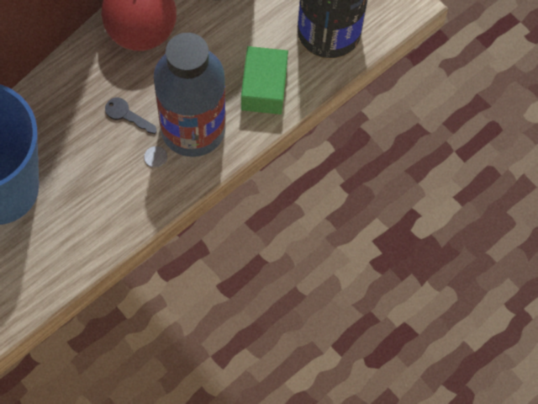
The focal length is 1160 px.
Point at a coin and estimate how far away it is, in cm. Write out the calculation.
Location: (155, 156)
Edges: (147, 164), (163, 149)
Size in the image = sqrt((163 - 147)**2 + (164 - 149)**2) = 22 px
True size ~ 1.7 cm
Distance = focal length * true size / size in the image = 1160 * 1.7 / 22 = 89.6 cm
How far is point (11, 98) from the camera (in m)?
0.833
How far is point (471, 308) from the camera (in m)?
1.764
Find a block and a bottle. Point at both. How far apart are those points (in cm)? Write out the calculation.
Block: at (264, 80), depth ~ 91.4 cm
Bottle: at (190, 96), depth ~ 83.2 cm
Offset in the image plane ~ 5.6 cm
Depth offset = 91.4 - 83.2 = 8.2 cm
Straight-line distance = sqrt(offset in the image plane**2 + depth offset**2) = sqrt(5.6**2 + 8.2**2) = 9.9 cm
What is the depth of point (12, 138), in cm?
88.3
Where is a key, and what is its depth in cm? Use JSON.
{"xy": [127, 114], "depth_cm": 92.3}
